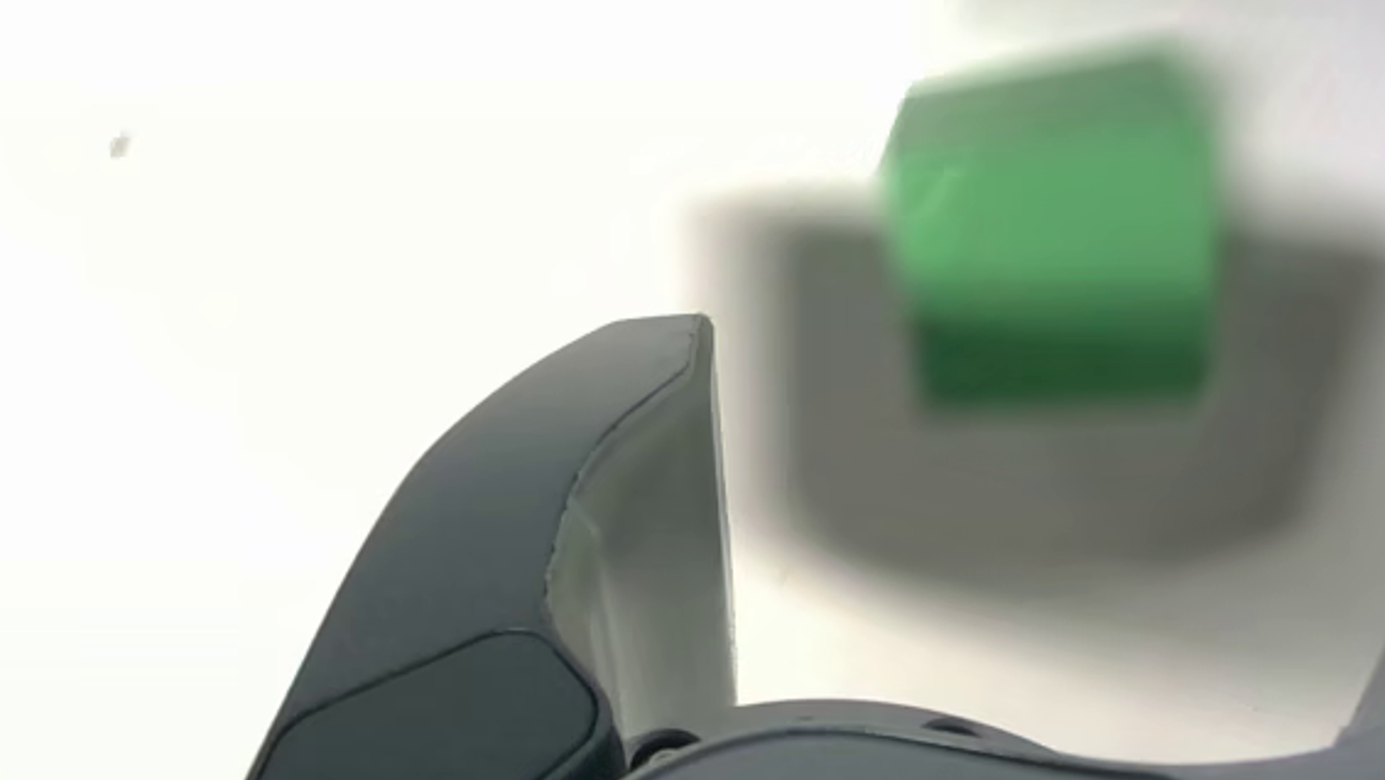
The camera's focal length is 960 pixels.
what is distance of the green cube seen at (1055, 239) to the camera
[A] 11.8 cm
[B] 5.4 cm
[A] 11.8 cm
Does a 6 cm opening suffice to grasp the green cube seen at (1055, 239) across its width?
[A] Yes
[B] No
[A] Yes
